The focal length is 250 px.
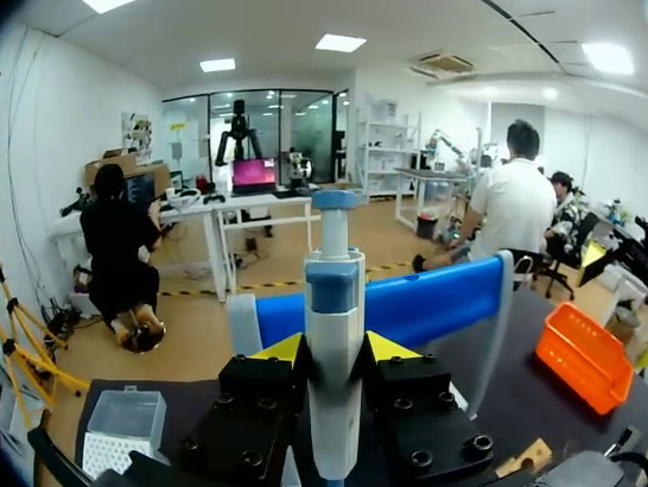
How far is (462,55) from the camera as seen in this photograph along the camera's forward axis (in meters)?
2.444

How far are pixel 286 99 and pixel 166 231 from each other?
3.800 m

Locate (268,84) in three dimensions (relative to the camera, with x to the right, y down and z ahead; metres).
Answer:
(-1.236, -3.456, 4.640)

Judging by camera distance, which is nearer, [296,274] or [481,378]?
[481,378]

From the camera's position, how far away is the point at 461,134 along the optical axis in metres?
4.775

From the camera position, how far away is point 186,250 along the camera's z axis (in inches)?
103.07

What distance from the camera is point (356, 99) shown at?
13.440 feet

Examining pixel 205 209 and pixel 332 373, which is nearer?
pixel 332 373

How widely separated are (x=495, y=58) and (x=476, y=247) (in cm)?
317.6

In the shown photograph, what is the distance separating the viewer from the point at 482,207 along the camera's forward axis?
1.165 m

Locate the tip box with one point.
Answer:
[125,423]

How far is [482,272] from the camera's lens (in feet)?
0.736

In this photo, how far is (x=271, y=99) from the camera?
4.837m

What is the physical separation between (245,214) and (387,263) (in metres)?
1.749

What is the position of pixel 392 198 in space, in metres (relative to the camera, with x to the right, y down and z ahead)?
(1.307, -0.853, 4.668)

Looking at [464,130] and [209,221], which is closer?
[209,221]

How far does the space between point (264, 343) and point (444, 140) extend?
2789 mm

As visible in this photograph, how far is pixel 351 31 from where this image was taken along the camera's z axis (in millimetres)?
2315

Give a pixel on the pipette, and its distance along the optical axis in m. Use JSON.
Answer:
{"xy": [332, 288], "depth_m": 0.087}
